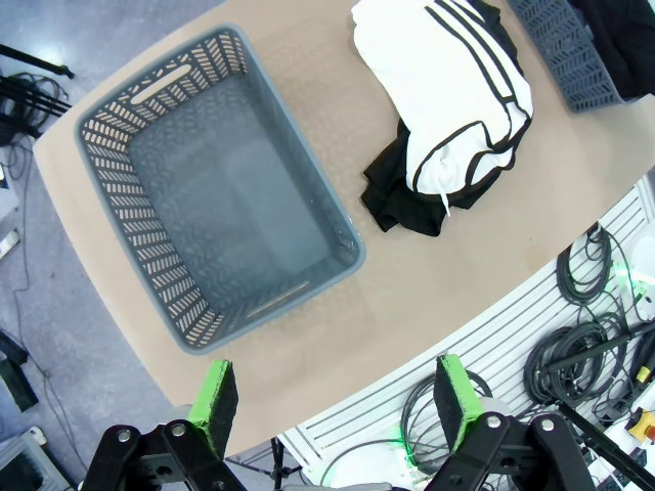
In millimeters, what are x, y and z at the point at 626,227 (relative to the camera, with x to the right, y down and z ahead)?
(714, -49, 668)

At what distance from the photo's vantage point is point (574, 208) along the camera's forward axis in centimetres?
50.8

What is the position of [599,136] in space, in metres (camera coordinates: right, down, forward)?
(0.480, -0.195, 0.501)

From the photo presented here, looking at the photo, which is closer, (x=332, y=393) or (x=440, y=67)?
(x=440, y=67)

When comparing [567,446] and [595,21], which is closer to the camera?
[567,446]

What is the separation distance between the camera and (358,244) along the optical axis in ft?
1.200

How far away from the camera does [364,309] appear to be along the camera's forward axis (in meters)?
0.502

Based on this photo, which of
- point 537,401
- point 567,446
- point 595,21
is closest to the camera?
point 567,446

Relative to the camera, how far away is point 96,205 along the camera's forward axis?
46.9cm

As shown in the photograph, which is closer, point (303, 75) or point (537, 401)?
point (303, 75)

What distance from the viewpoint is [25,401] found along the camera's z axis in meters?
1.262

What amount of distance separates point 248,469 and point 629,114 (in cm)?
171.2

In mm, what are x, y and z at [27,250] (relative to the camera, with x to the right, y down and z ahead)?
(-1328, 8, 1275)

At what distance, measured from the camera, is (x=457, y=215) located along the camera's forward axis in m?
0.498

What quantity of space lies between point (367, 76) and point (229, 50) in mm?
192

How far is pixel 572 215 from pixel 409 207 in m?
0.297

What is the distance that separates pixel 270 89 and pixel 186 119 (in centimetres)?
17.4

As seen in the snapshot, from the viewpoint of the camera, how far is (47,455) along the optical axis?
4.457 feet

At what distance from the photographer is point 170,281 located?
412 millimetres

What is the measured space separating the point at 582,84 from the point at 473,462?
23.10 inches

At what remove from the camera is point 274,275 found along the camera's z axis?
48.6 cm

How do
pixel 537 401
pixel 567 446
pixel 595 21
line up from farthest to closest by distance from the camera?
pixel 537 401, pixel 595 21, pixel 567 446

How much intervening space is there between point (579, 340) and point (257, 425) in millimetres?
682
